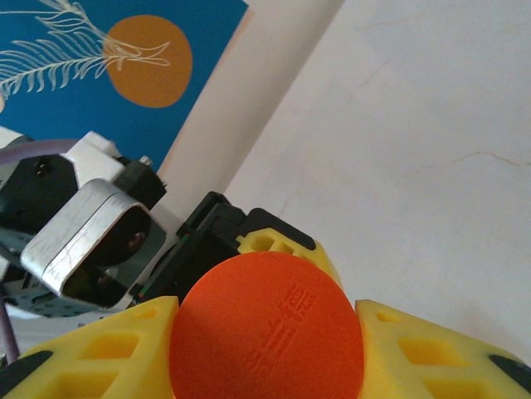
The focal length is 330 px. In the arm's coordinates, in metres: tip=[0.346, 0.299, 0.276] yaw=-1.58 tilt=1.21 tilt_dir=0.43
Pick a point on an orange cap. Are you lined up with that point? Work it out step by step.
Orange cap: pixel (266, 327)
Going straight down, the gripper lands at: (268, 316)
Gap right in the picture: about 0.013 m
Gap up in the picture: about -0.006 m
Picture right, in the arm's axes = (cos(yaw), sin(yaw)) = (cos(-1.58), sin(-1.58)) = (-0.009, -1.000)
Picture up, in the arm's axes = (-sin(yaw), cos(yaw)) = (1.000, -0.009)
Move = gap right * picture right + gap up * picture up = 0.013 * (-0.009, -1.000) + (-0.006) * (1.000, -0.009) = (-0.006, -0.013) m
Goal = tip + move = (0.346, 0.299) + (-0.006, -0.013) = (0.340, 0.286) m
Distance to move = sqrt((-0.006)^2 + (-0.013)^2) = 0.014 m
Lined up (within 0.02 m)? 0.014 < 0.02, so yes
